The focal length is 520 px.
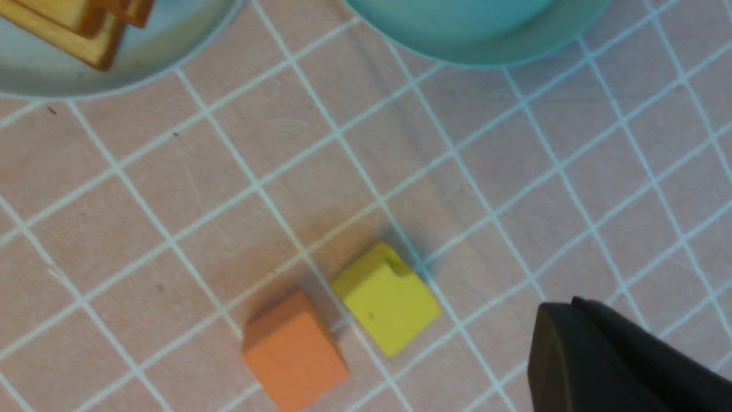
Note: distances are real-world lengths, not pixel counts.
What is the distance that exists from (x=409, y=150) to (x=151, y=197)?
13.6cm

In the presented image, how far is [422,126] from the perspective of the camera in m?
0.287

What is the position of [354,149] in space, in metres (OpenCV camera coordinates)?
(-0.008, -0.034, 0.278)

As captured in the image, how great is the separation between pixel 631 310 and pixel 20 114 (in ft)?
1.138

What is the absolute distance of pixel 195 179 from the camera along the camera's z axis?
26.0cm

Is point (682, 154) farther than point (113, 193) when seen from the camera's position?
Yes

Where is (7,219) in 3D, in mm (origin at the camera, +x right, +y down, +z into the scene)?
(-169, 3, 242)

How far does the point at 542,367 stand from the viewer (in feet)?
0.356

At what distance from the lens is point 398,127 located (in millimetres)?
284

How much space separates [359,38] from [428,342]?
171 millimetres

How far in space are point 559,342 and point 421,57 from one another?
0.712 ft

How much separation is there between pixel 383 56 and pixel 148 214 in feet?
0.480

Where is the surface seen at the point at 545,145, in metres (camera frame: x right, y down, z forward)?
(0.103, -0.039, 0.304)

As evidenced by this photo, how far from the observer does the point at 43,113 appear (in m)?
0.243

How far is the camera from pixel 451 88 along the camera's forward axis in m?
0.289

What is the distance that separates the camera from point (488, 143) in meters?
0.295

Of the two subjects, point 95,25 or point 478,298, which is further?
point 478,298

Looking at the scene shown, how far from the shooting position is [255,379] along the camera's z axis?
10.53 inches

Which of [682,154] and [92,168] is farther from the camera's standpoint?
[682,154]

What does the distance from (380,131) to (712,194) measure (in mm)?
220

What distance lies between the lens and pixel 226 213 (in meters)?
0.264
